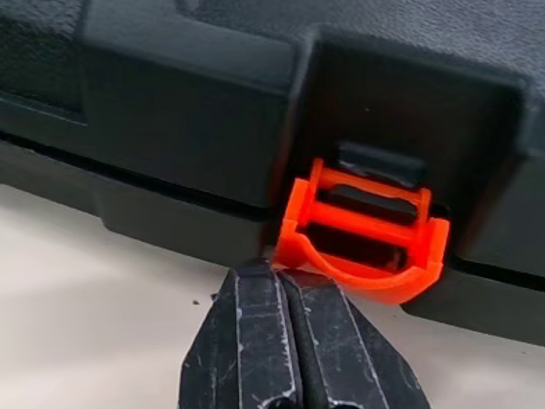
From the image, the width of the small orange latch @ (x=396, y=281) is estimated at 2.9 cm.
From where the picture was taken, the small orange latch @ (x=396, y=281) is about 9.6 cm away.
